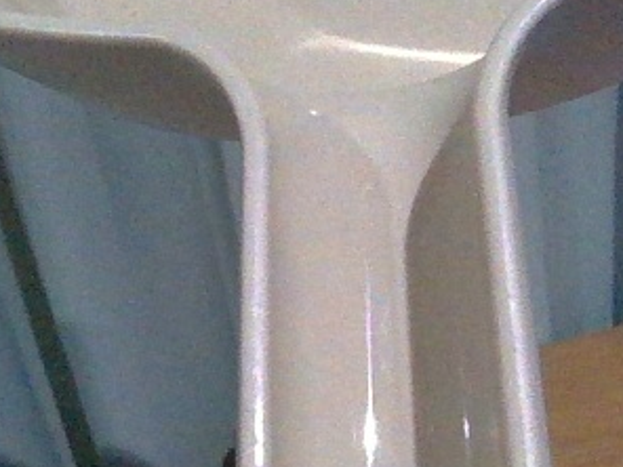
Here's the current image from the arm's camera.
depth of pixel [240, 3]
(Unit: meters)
~0.190 m.
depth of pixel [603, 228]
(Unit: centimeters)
~82.4 cm.
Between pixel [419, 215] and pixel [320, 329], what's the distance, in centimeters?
~2.0 cm.
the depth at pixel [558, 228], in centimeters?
~81.0 cm.
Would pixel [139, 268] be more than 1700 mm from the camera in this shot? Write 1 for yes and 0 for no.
0
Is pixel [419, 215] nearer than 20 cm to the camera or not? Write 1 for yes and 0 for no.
1
